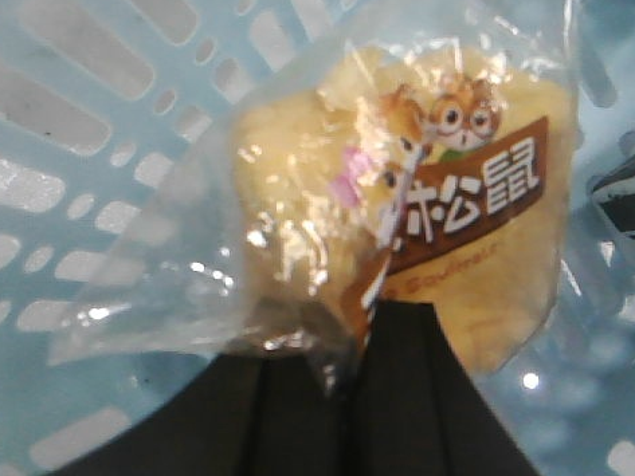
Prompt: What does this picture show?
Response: A clear plastic wrapper with a yellow and brown printed label is held at dark gripper fingers above a light blue plastic surface with slots.

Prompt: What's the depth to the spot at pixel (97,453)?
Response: Looks like 2.9 inches.

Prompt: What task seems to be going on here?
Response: Picking up a plastic wrapper.

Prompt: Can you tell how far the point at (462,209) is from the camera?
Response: 5.1 inches, roughly.

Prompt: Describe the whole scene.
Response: A shiny, see-through packet printed with cartoon squirrel faces and white Chinese characters on a brown band fills the middle of the view. Dark gripper fingers reach up from the bottom edge towards it. Behind it is a pale blue plastic surface with rows of rounded openings, and part of a dark object shows at the right edge.

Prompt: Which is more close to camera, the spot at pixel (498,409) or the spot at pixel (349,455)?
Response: The spot at pixel (349,455).

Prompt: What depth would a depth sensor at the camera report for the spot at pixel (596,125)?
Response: About 10.0 inches.

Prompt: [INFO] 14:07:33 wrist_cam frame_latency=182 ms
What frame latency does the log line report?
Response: The log line reports a frame latency of 182 ms.

